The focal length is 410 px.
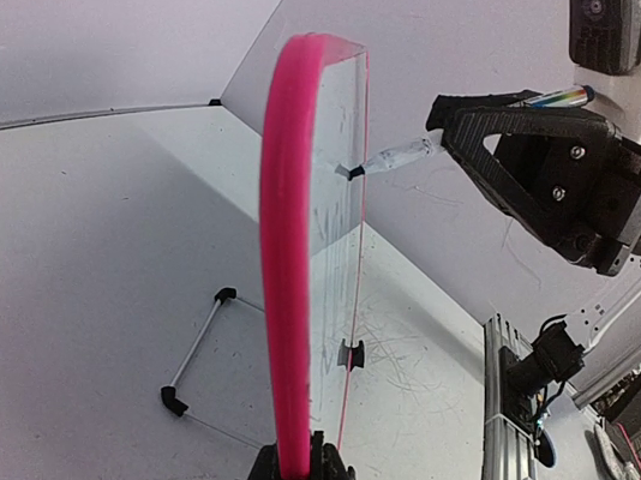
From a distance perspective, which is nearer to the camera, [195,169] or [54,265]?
[54,265]

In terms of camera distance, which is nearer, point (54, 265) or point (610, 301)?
point (54, 265)

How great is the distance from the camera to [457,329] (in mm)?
680

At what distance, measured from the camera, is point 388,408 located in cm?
42.2

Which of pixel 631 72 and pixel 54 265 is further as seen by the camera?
pixel 54 265

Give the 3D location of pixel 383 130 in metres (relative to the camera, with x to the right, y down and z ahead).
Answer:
(0.121, -0.209, 0.757)

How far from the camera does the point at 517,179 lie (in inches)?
7.14

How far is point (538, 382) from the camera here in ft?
1.898

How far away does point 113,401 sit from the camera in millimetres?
252

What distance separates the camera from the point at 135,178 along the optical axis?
463 millimetres

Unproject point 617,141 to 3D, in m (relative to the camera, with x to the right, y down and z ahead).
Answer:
(0.141, -0.048, 0.156)

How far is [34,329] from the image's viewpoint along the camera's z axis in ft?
0.818

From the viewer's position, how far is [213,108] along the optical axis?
2.576ft

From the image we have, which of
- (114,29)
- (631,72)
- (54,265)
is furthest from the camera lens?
(114,29)

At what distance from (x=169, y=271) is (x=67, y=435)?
0.659 ft

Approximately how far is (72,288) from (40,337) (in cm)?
6.0

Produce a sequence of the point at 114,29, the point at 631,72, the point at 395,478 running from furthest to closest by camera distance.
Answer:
the point at 114,29 > the point at 395,478 > the point at 631,72

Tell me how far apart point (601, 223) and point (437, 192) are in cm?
60.3

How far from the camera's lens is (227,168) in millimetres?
624

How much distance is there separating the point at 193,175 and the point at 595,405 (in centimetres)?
107.5

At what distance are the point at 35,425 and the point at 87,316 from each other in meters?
0.106

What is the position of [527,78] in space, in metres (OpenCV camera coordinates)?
(0.374, -0.290, 0.634)

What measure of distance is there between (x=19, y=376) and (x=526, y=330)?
2.796 feet
